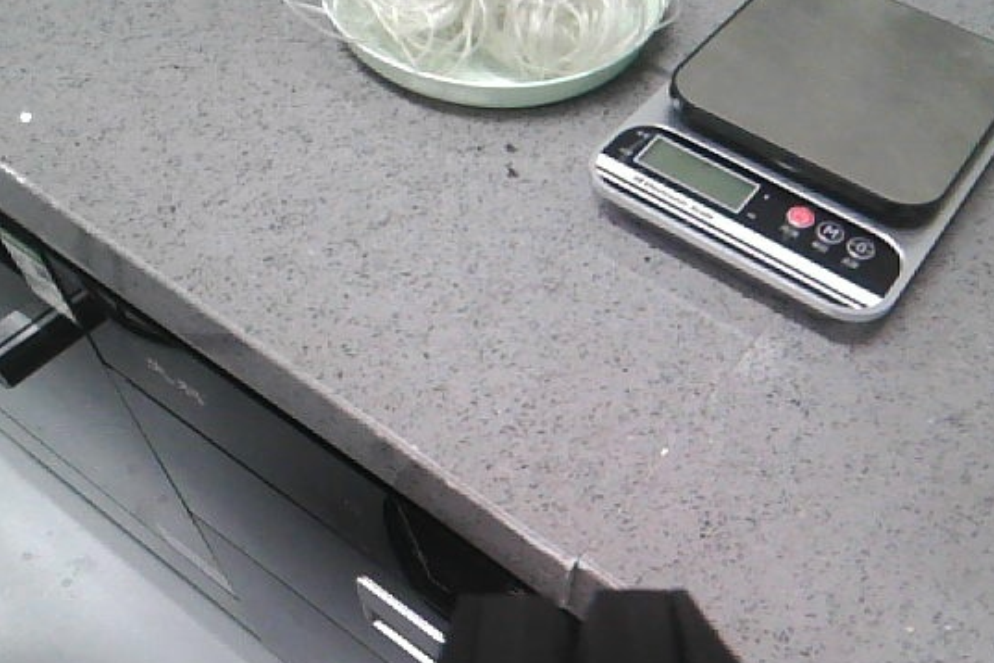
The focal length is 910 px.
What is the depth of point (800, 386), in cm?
37.5
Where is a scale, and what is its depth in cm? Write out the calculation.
Location: (820, 139)
Opposite edges: (686, 61), (960, 205)
Size in the image = sqrt((960 - 686)**2 + (205 - 61)**2) = 310 px
True size ~ 14.1 cm
Depth = focal length * true size / size in the image = 910 * 14.1 / 310 = 41.4 cm
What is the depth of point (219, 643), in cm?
116.1
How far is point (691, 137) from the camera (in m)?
0.423
